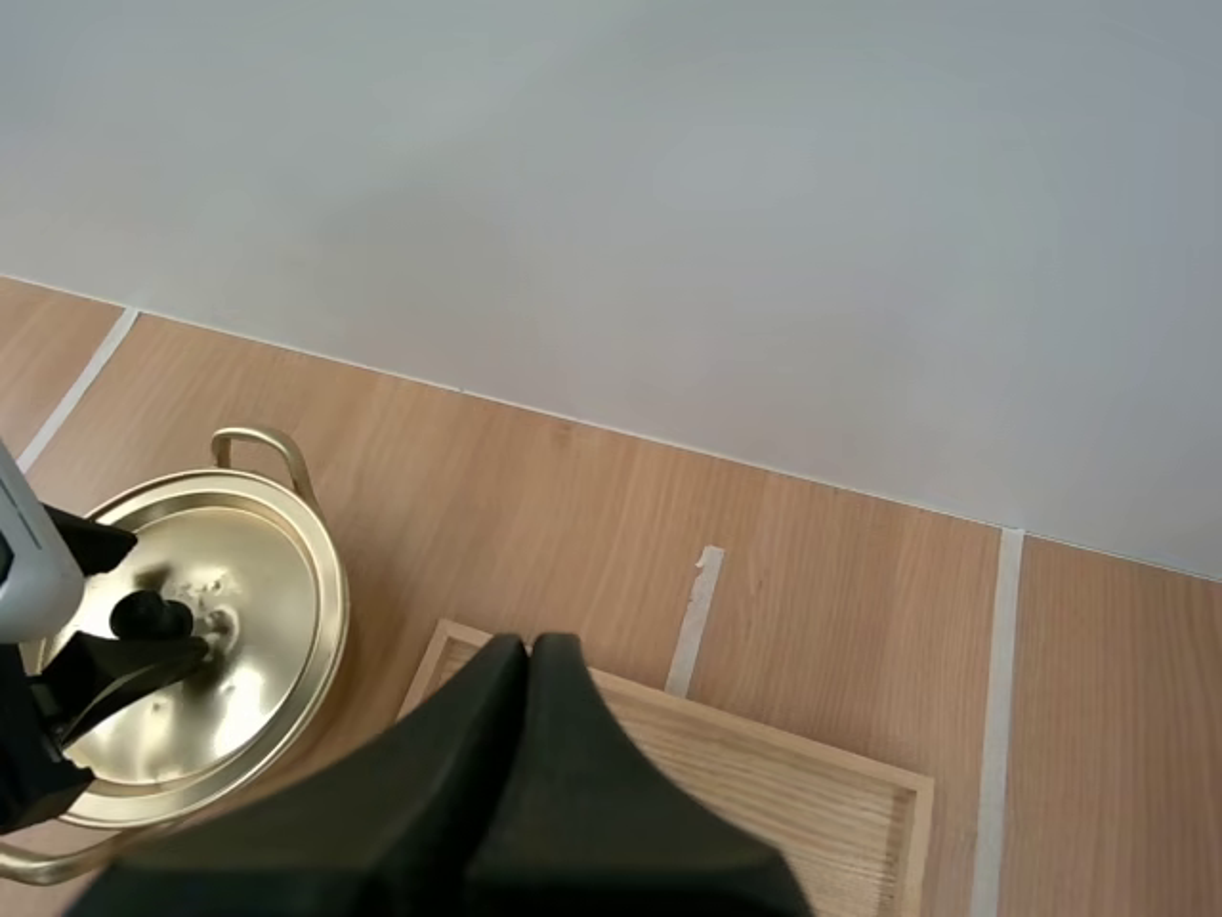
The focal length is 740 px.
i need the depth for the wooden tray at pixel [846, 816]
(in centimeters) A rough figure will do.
It's about 36 cm away.
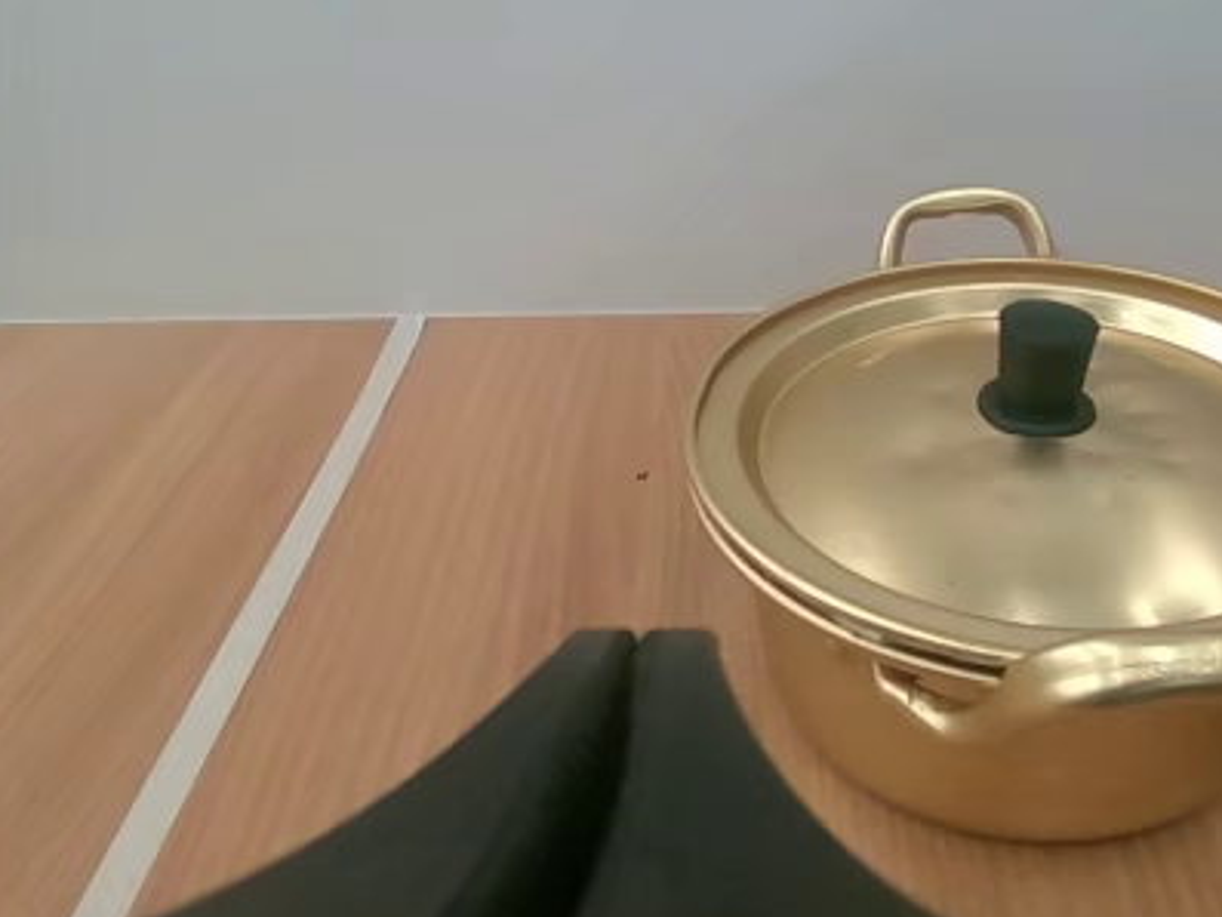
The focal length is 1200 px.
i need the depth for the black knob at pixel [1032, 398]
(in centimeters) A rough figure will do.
It's about 27 cm away.
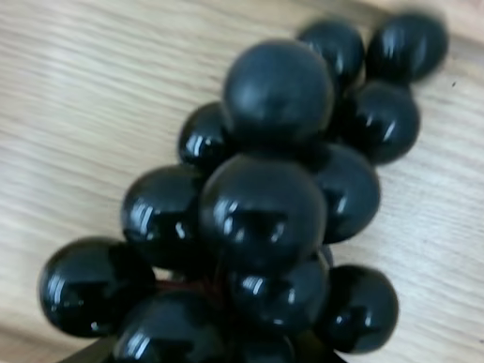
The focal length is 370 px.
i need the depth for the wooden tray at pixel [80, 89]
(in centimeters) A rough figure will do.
It's about 12 cm away.
